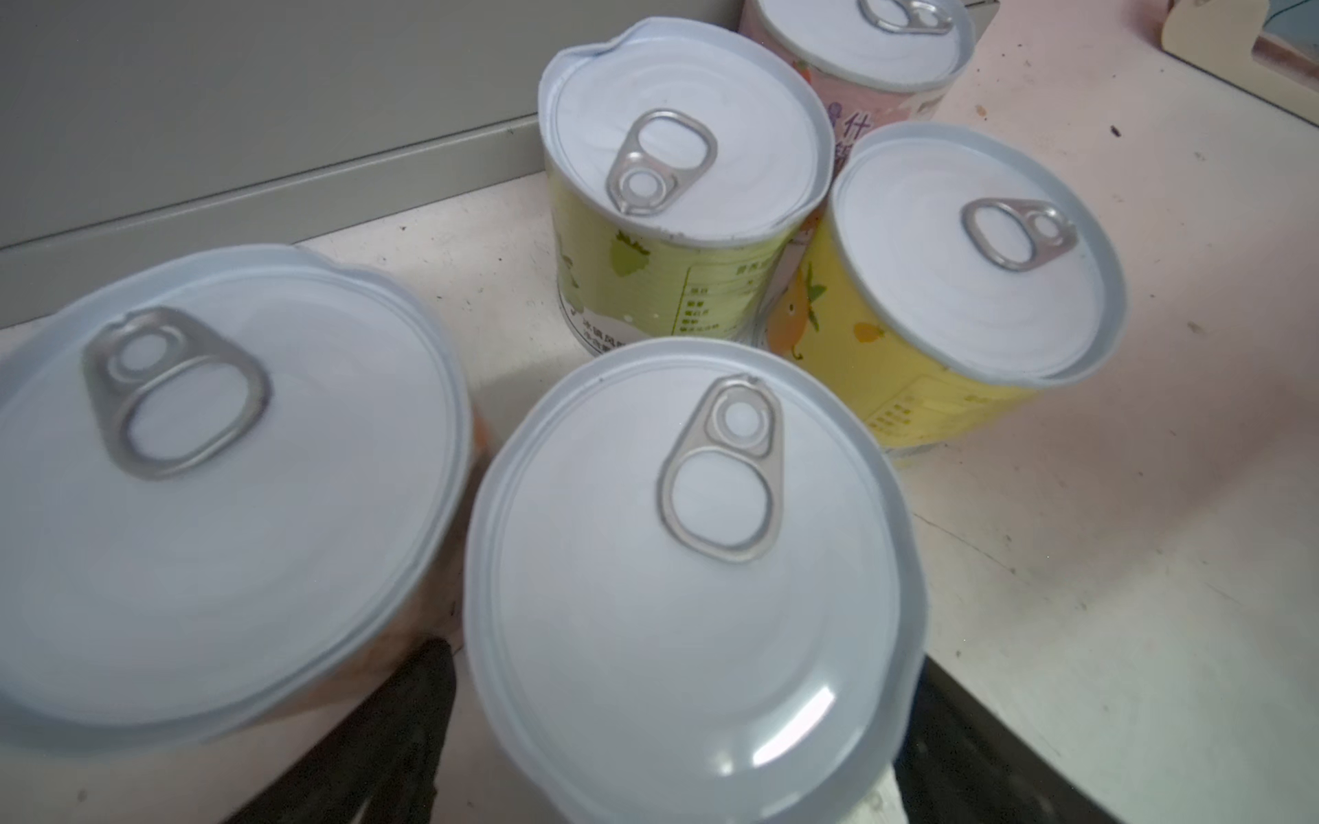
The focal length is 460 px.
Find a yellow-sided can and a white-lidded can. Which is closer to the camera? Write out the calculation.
Yellow-sided can: at (684, 127), depth: about 11.6 cm
White-lidded can: at (693, 619), depth: about 7.3 cm
Comparison: 7.3 < 11.6
Answer: white-lidded can
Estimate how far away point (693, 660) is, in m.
0.070
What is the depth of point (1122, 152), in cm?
24.3
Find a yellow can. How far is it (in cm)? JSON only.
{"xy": [950, 304], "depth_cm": 10.5}
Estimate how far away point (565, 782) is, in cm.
6.3
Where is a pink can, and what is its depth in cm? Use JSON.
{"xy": [881, 55], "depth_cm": 14.2}
